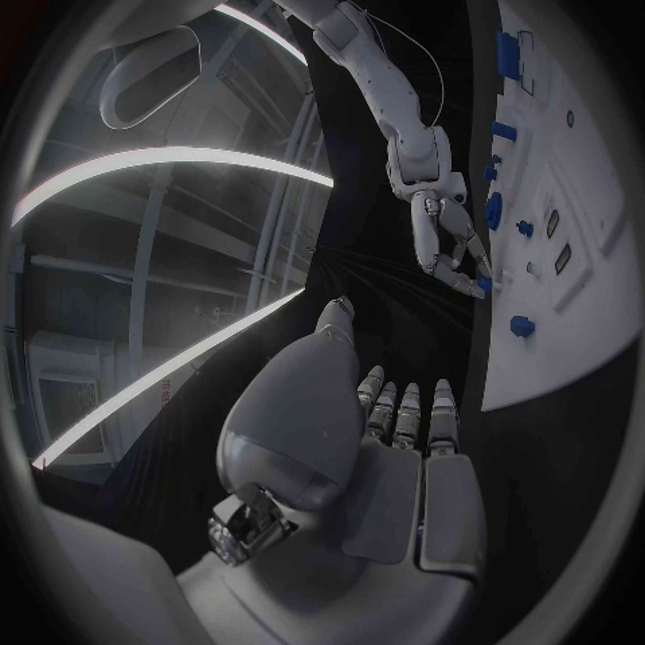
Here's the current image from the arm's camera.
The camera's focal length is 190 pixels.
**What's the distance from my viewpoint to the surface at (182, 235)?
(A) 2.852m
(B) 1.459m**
(B) 1.459m

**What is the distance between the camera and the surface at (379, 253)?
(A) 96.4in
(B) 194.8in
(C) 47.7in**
(C) 47.7in

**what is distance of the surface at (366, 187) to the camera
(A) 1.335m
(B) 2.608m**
(A) 1.335m

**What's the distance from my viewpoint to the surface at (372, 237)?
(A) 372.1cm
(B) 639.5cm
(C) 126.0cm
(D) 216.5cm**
(C) 126.0cm

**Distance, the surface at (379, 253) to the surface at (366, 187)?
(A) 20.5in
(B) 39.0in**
(A) 20.5in

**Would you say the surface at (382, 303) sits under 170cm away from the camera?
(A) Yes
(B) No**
(A) Yes

